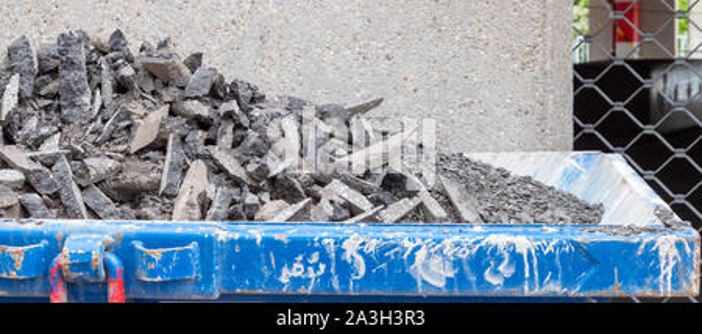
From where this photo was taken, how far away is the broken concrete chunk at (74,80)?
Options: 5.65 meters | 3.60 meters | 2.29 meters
3.60 meters
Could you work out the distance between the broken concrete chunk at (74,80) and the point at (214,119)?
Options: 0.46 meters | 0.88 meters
0.46 meters
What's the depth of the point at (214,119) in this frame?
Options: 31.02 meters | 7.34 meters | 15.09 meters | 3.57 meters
3.57 meters
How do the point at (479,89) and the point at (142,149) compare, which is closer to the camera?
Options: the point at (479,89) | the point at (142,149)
the point at (142,149)
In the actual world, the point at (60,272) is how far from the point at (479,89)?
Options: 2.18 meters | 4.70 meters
2.18 meters
